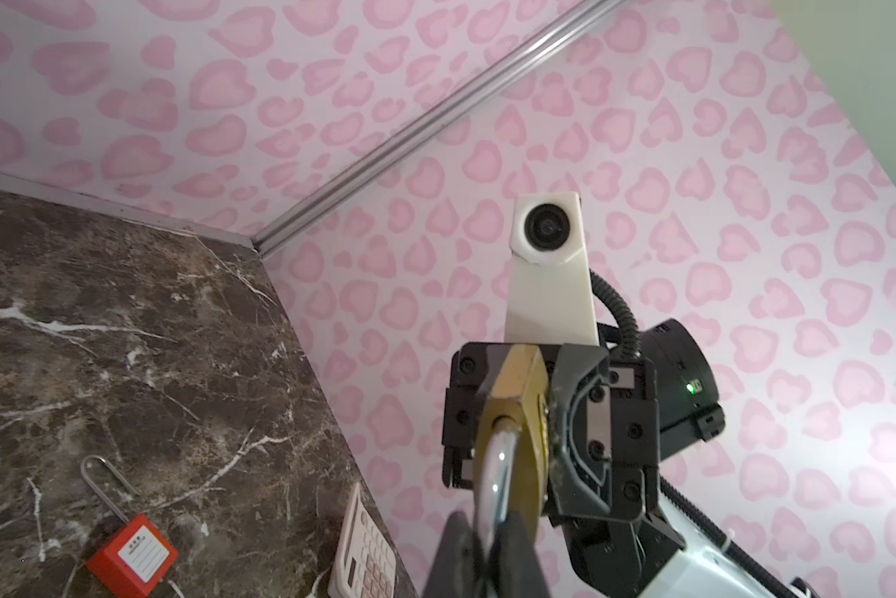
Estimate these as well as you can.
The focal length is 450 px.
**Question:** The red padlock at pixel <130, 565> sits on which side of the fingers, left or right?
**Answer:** left

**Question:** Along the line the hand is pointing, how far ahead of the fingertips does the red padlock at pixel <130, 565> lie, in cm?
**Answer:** 14.9 cm

